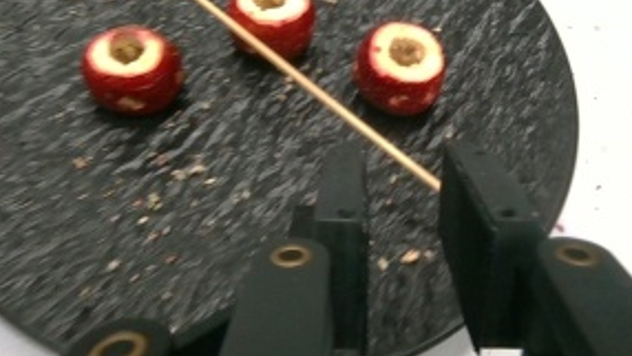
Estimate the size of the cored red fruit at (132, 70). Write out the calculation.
Physical size ≈ 2.8 cm
Endpoints: (132, 25), (132, 113)
Apparent size = 113 − 25 = 88 px
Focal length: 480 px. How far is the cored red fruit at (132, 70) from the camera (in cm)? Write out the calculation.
Depth = focal length × physical size / apparent size = 480 × 2.8 / 88 = 15.3 cm
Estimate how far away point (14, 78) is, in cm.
15.0
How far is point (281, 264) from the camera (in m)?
0.070
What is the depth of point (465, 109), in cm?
16.8
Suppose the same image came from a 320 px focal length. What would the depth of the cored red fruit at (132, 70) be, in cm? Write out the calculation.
Depth = focal length × physical size / apparent size = 320 × 2.8 / 88 = 10.2 cm
